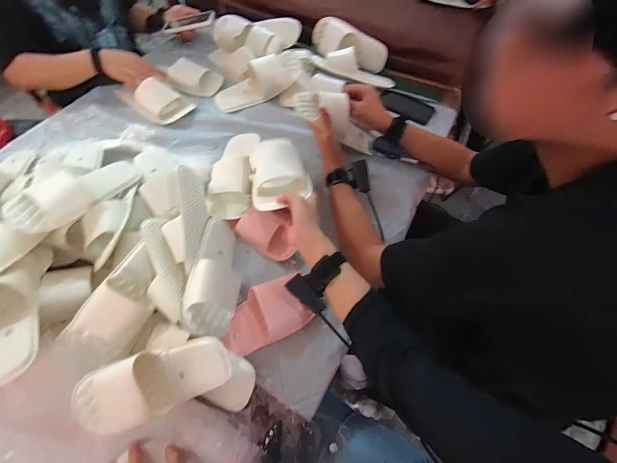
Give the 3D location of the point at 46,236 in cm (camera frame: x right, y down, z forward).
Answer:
(-47.9, 0.9, 51.9)

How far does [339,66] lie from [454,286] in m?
0.66

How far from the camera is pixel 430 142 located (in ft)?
2.32

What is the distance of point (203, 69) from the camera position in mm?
802

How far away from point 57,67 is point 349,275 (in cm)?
89.6

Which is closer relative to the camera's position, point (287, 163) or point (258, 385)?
point (258, 385)

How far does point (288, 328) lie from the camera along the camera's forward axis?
0.51 m

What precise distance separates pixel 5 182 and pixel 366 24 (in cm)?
109.2

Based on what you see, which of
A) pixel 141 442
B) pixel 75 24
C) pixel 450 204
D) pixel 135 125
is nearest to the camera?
pixel 141 442

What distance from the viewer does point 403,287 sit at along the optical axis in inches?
18.94

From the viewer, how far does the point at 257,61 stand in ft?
2.54

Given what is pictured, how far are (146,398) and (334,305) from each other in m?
0.30

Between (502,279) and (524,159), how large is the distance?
0.26m

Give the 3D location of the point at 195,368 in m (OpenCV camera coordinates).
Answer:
(-0.173, 0.209, 0.435)

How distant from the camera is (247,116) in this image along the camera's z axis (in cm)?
76.8

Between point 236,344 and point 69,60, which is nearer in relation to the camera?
point 236,344

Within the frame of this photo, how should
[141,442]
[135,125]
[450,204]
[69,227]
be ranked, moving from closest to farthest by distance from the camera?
[141,442]
[69,227]
[135,125]
[450,204]

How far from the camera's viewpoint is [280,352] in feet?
1.69

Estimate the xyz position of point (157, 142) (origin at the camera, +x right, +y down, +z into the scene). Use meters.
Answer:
(-0.371, -0.219, 0.698)

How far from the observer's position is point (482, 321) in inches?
15.35

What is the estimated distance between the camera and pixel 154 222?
521 millimetres

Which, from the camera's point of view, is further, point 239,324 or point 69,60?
point 69,60

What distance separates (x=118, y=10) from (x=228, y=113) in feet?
1.78
